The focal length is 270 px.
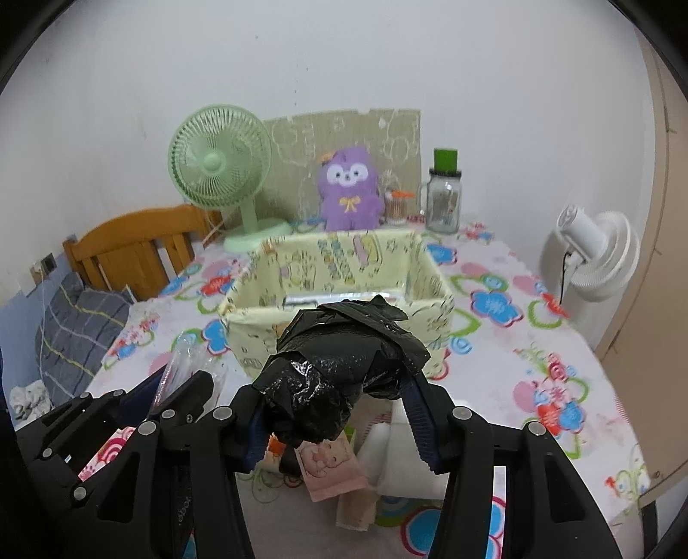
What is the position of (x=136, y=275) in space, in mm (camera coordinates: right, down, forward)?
(-780, -72, 785)

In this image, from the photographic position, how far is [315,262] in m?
0.333

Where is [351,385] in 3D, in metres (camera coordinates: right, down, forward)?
(0.003, 0.031, 0.087)

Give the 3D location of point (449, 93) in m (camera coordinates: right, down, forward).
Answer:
(0.263, -0.493, 0.470)

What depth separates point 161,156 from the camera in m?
0.574

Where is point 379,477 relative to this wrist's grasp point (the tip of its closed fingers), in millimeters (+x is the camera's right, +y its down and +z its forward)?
(26, 96, 29)

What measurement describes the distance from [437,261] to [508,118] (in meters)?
0.487

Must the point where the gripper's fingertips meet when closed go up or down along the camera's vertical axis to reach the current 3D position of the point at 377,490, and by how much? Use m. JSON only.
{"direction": "down", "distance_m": 0.101}

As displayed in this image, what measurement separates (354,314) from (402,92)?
0.636 metres

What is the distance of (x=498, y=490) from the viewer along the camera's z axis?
0.460ft

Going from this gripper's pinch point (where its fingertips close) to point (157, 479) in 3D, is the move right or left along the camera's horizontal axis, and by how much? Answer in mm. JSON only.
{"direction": "left", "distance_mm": 49}

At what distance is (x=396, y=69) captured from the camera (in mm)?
452

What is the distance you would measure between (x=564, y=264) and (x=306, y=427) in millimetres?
783

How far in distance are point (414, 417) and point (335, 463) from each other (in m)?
0.105

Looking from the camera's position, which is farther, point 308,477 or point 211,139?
point 211,139

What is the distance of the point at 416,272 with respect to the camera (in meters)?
0.287

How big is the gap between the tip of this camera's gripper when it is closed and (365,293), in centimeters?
23.0

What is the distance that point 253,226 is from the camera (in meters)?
0.580

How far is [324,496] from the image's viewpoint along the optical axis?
0.453ft

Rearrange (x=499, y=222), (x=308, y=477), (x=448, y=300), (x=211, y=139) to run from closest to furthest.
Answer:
(x=308, y=477) < (x=448, y=300) < (x=211, y=139) < (x=499, y=222)

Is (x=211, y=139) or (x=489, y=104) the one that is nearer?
(x=211, y=139)

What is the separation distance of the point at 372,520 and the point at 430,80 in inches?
30.38

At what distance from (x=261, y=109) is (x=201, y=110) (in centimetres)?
22.8

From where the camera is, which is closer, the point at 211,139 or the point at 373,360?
the point at 373,360

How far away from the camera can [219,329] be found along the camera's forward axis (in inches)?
13.35

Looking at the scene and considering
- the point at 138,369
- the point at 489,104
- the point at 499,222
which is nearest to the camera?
the point at 138,369

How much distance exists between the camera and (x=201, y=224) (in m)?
0.663
